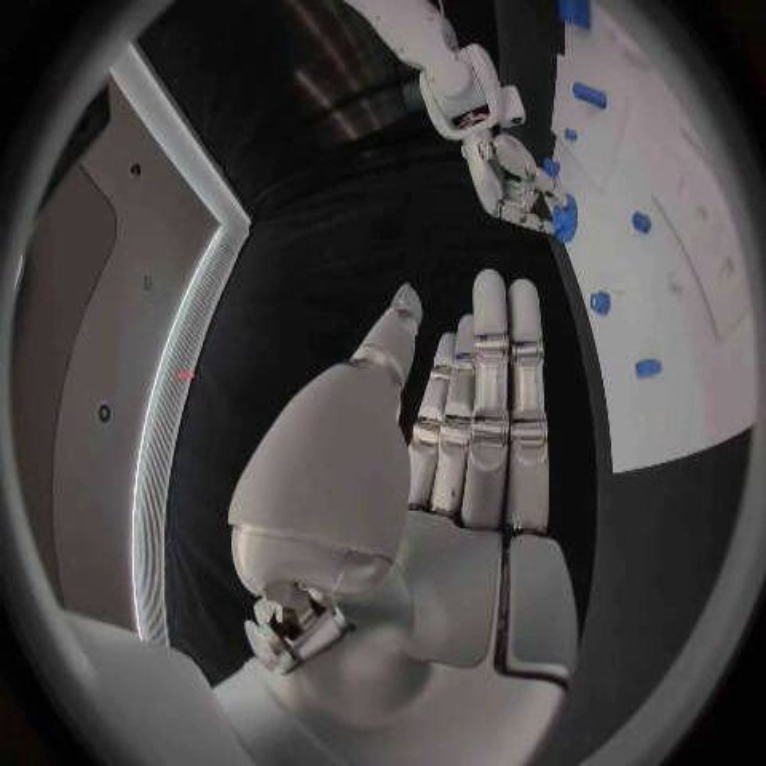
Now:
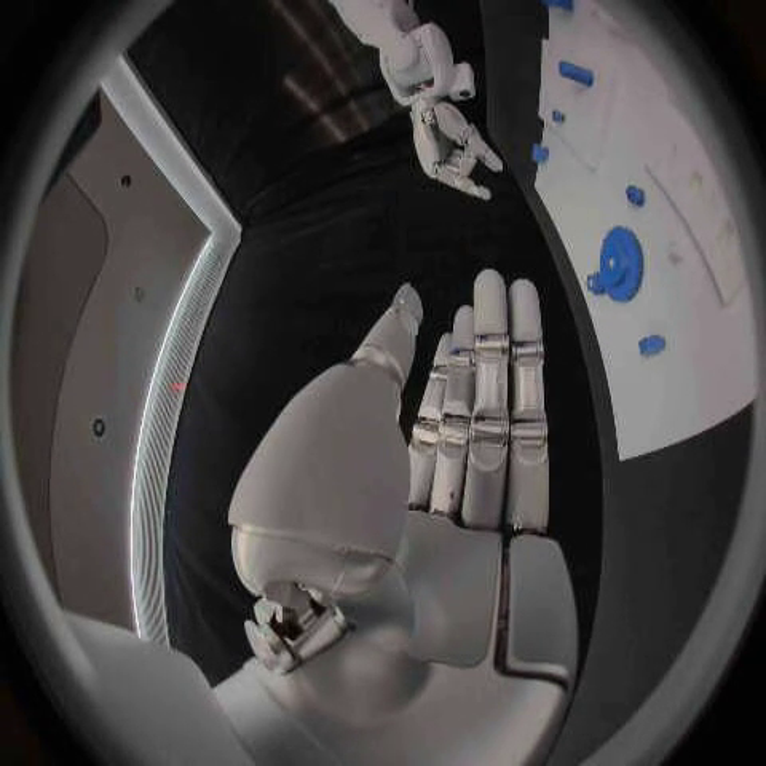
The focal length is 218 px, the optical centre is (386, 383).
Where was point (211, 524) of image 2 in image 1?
[213, 516]
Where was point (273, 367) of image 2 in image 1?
[280, 362]
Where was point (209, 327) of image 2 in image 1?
[217, 318]
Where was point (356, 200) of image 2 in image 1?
[366, 198]
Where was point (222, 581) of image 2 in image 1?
[222, 569]
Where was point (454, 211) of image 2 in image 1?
[463, 215]
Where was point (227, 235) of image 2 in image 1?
[236, 227]
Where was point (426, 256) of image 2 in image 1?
[435, 258]
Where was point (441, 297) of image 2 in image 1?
[445, 299]
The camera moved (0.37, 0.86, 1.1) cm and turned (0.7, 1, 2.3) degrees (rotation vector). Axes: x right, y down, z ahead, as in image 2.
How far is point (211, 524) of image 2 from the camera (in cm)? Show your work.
In image 1: (213, 516)
Lens distortion: too large to triangulate
Depth ≈ 70.5 cm
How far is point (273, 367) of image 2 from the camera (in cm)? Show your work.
In image 1: (280, 362)
Lens distortion: too large to triangulate
Depth ≈ 80.9 cm
